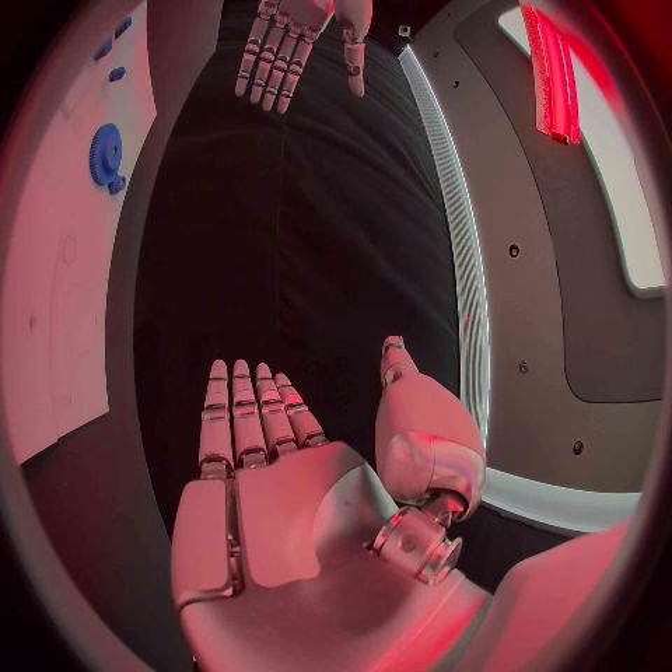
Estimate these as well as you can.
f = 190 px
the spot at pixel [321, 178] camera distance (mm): 715
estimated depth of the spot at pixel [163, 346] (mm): 427
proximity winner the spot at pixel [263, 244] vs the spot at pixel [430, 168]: spot at pixel [263, 244]
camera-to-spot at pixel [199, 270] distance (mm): 489
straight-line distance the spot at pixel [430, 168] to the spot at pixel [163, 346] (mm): 1895
